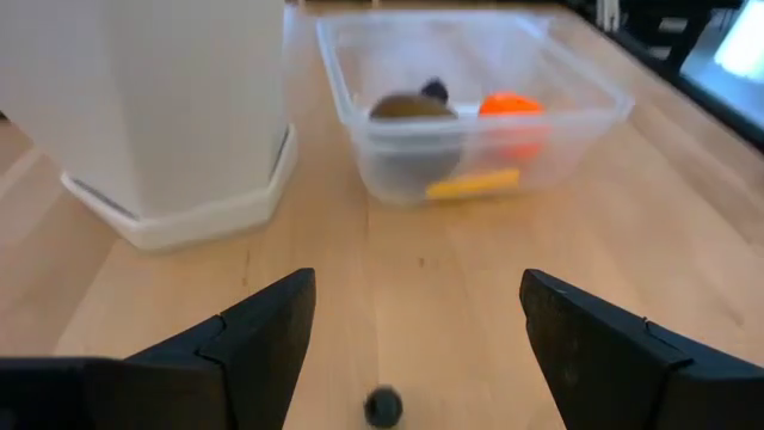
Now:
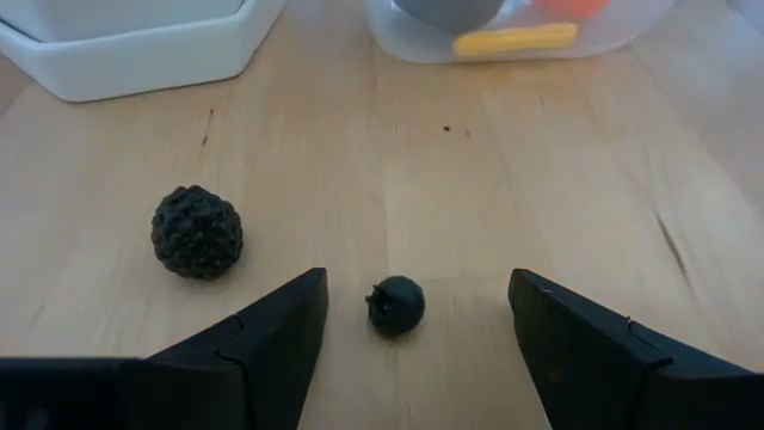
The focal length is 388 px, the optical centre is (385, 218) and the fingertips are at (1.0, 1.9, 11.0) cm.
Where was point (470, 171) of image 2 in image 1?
[439, 294]
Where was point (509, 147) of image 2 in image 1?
[467, 272]
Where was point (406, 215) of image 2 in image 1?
[392, 335]
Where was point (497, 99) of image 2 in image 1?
[459, 231]
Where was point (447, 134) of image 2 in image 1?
[421, 263]
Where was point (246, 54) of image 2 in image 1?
[272, 208]
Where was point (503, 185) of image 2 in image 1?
[463, 305]
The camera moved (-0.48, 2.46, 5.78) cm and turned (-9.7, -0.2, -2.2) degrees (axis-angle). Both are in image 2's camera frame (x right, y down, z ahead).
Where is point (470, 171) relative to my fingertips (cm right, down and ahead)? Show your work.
Match in image 1: (439, 294)
Lens distortion: small
Without the rotation = (439, 294) rotated by (9.7, 0.2, 2.2) degrees = (438, 229)
Disparity in y = 229 − 171 = 58 px
Pixels from centre = 229 − 218 = 11 px
Depth = (focal length × move down − pixels from centre × move ahead) / disparity = (388 × 2.46 − 11 × 5.78) / 58 = (954.48 − 63.58) / 58 = 890.9 / 58 = 15.4 cm
Right of the camera = (x − centre x) × depth / focal length = (470 − 385) × 15.4 / 388 = 3.4 cm
Down from the camera = (y − centre y) × depth / focal length = (171 − 218) × 15.4 / 388 = -1.9 cm
Offset = (right, down, depth) − fingertips = (3.4, -1.9, 15.4) − (1.0, 1.9, 11.0) = (2.4, -3.8, 4.4) cm
If I closed now, would that point be between the fingertips? no
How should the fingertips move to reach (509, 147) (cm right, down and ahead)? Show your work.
Match in image 1: (467, 272)
Lens distortion: small
Without the rotation = (467, 272) rotated by (9.7, 0.2, 2.2) degrees = (467, 209)
Disparity in y = 209 − 147 = 62 px
Pixels from centre = 209 − 218 = -9 px
Depth = (focal length × move down − pixels from centre × move ahead) / disparity = (388 × 2.46 − (-9) × 5.78) / 62 = (954.48 − (-52.02)) / 62 = 1006.5 / 62 = 16.2 cm
Right of the camera = (x − centre x) × depth / focal length = (509 − 385) × 16.2 / 388 = 5.2 cm
Down from the camera = (y − centre y) × depth / focal length = (147 − 218) × 16.2 / 388 = -3.0 cm
Offset = (right, down, depth) − fingertips = (5.2, -3.0, 16.2) − (1.0, 1.9, 11.0) = (4.2, -4.9, 5.2) cm
If I closed now, would that point be between the fingertips? no
